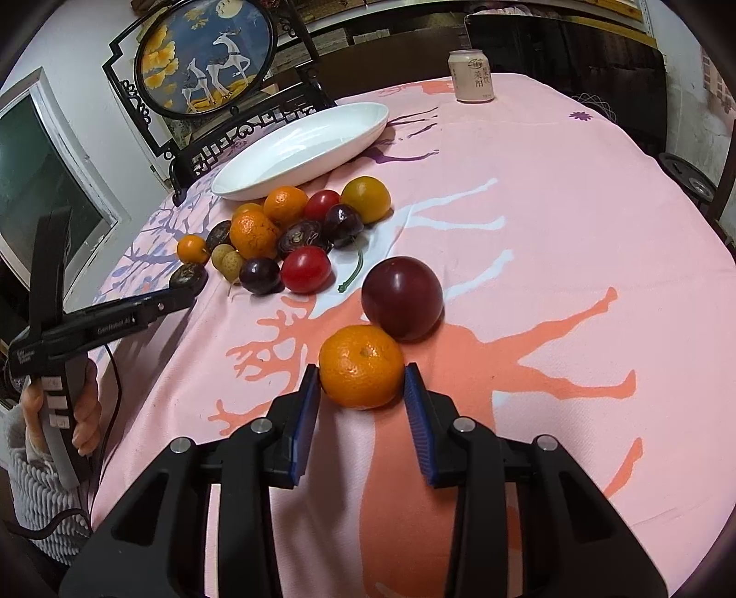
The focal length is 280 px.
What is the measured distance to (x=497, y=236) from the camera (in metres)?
0.164

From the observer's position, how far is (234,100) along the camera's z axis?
1.397 feet

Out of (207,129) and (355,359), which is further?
(207,129)

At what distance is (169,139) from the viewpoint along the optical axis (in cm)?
110.7

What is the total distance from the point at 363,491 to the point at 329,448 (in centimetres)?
2.7

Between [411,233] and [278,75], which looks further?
[278,75]

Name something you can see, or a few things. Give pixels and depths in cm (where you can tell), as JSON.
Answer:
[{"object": "drink can", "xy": [473, 75], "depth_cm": 30.1}, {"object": "sleeve", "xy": [32, 497]}, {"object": "pink tablecloth", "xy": [552, 193], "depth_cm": 17.1}]

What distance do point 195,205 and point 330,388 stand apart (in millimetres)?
457

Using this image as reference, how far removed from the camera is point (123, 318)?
13.7cm

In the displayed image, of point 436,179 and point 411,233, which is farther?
point 436,179

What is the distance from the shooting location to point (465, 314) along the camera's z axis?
0.456ft

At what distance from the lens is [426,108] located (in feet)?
1.176

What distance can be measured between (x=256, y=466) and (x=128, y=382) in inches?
9.62

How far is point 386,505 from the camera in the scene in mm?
95

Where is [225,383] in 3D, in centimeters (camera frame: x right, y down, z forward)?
(-8.8, 5.3, 15.8)

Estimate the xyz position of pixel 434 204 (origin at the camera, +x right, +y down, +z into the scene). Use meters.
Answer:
(0.053, -0.073, 0.203)

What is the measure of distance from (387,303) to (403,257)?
2.3 centimetres

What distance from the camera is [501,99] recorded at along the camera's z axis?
325 mm
